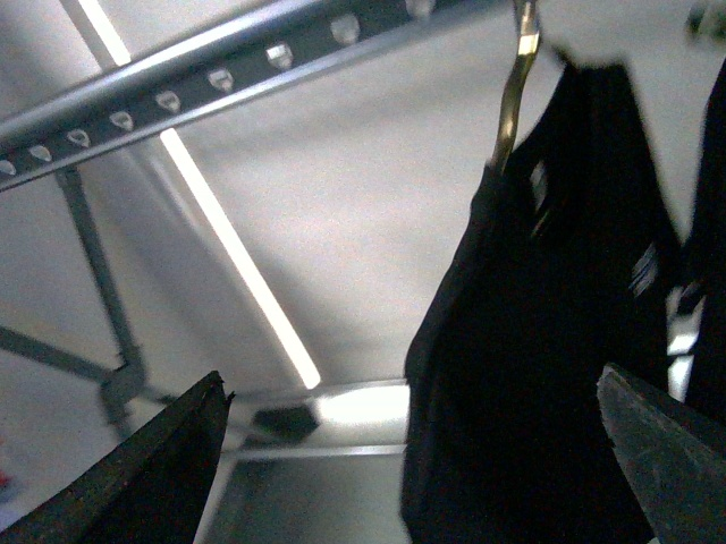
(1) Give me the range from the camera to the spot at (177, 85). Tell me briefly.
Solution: Estimated at 0.356 meters.
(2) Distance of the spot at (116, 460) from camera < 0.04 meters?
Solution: no
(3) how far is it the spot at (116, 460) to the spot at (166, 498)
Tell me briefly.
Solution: Approximately 0.013 meters.
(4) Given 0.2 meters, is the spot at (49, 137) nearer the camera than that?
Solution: no
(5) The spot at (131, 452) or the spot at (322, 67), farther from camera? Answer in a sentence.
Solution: My answer is the spot at (322, 67).
